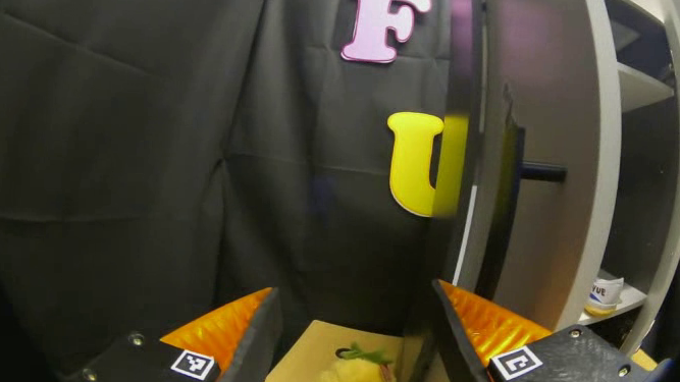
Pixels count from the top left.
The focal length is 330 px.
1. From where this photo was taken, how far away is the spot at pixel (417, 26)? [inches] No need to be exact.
approximately 43 inches
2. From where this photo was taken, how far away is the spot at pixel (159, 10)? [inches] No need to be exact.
approximately 26 inches
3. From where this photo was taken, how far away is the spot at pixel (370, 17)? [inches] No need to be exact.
approximately 43 inches
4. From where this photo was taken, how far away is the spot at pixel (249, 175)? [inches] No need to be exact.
approximately 47 inches
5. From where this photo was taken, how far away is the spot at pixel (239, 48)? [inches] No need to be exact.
approximately 39 inches
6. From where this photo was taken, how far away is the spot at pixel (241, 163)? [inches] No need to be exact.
approximately 47 inches
